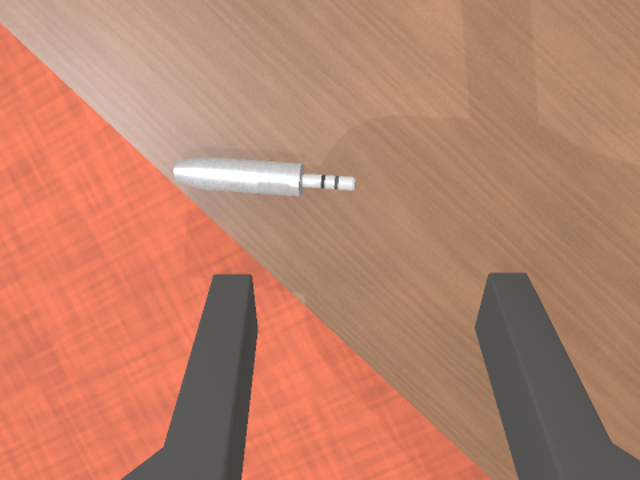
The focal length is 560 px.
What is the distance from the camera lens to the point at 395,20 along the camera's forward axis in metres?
0.143

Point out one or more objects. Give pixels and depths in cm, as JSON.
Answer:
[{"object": "plug", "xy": [254, 176], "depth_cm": 14.2}]

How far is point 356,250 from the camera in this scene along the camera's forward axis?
0.491ft

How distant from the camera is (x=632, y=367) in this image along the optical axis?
0.144 metres

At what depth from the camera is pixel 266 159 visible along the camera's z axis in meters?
0.150

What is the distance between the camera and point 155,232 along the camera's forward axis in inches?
6.15

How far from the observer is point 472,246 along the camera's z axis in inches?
5.75

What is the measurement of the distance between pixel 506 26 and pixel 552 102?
0.022 m

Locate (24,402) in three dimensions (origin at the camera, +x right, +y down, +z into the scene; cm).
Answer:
(-8.8, 4.8, 16.6)

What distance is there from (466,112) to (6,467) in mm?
169

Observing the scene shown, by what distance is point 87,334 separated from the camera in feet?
0.530

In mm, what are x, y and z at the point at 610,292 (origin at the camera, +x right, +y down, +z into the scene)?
(75, 14, 143)

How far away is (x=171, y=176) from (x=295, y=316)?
0.169 ft

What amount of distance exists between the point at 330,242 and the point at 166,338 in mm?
55

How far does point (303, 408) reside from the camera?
0.156 meters
